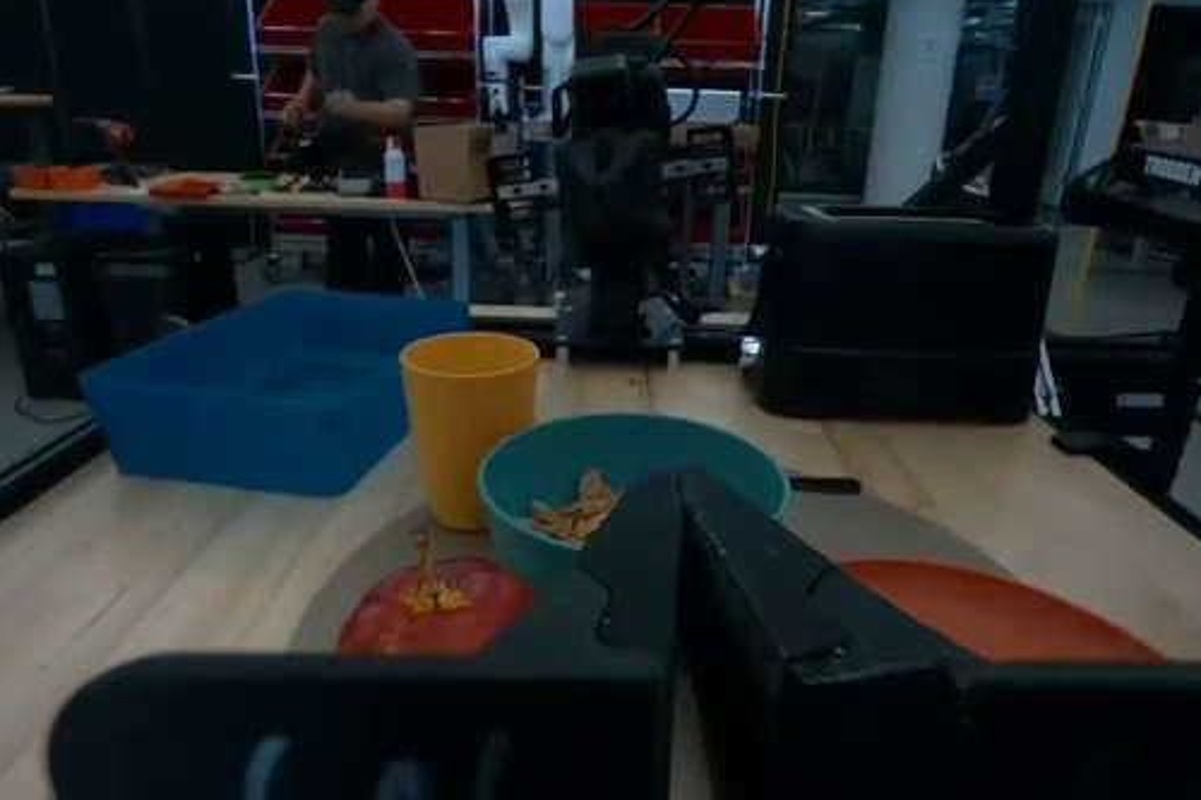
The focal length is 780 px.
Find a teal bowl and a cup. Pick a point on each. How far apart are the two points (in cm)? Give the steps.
Teal bowl: pixel (623, 443), depth ≈ 45.0 cm
Cup: pixel (469, 416), depth ≈ 42.1 cm
Gap in the image plane ≈ 8.5 cm
Depth gap = 45.0 - 42.1 = 2.9 cm
Straight-line distance = √(gap in the image plane² + depth gap²) = √(8.5² + 2.9²) = 9.0 cm
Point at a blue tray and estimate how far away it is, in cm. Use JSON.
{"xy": [255, 404], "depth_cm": 47.3}
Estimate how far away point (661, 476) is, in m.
0.103
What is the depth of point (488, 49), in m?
2.646
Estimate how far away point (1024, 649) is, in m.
0.351
